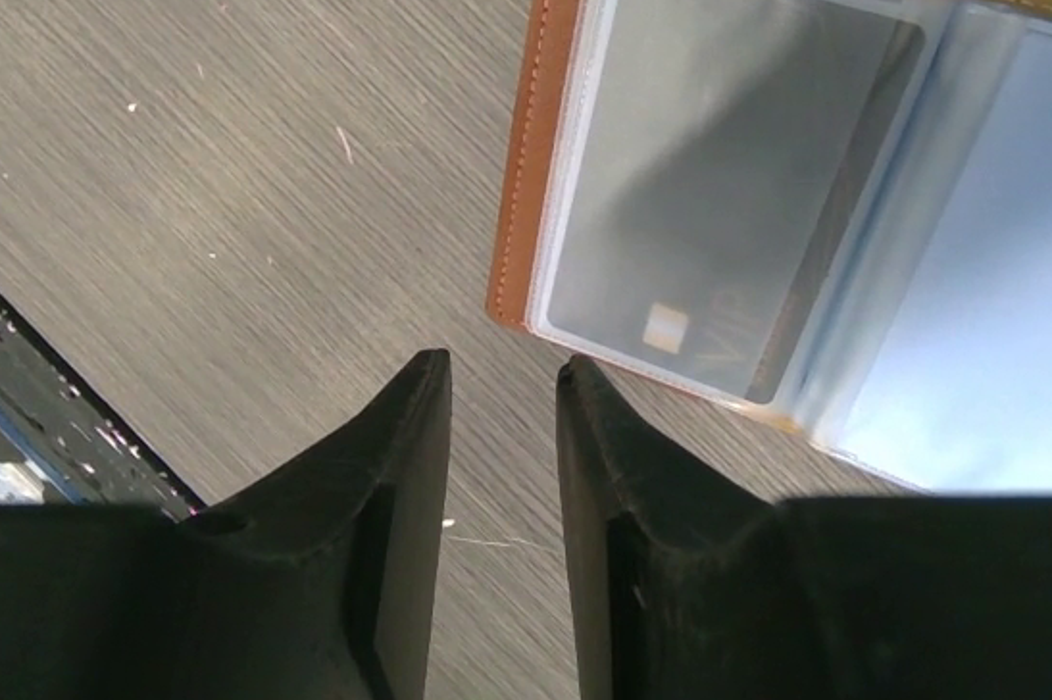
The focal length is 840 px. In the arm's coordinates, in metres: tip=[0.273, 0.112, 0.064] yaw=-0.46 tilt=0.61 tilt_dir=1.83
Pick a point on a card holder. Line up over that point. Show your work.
Card holder: at (856, 222)
Where the gripper would land: (585, 273)
Offset right in the image ~ 0.054 m
Offset up in the image ~ 0.021 m
Image right, in the arm's axes = (cos(yaw), sin(yaw)) = (cos(-0.46), sin(-0.46)) = (0.896, -0.444)
Image up, in the arm's axes = (-sin(yaw), cos(yaw)) = (0.444, 0.896)
Move = offset right * image right + offset up * image up = 0.054 * (0.896, -0.444) + 0.021 * (0.444, 0.896) = (0.058, -0.005) m
Target = tip + move = (0.273, 0.112) + (0.058, -0.005) = (0.331, 0.107) m
Length of the move = sqrt(0.058**2 + (-0.005)**2) = 0.058 m
Lined up before the move (within 0.02 m)? 0.058 >= 0.02, so no
